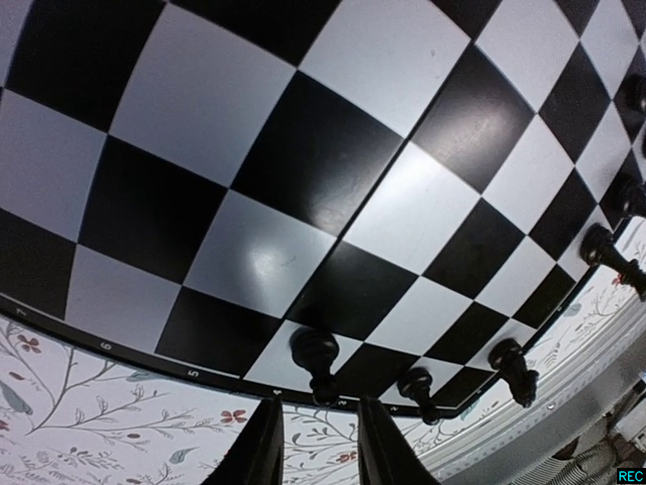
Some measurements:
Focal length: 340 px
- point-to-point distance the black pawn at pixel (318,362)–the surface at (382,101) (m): 0.08
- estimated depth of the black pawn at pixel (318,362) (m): 0.10
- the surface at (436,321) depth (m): 0.12
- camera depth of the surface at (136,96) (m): 0.06
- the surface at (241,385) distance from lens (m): 0.12
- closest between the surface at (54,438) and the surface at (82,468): surface at (54,438)
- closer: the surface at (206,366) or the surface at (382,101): surface at (382,101)
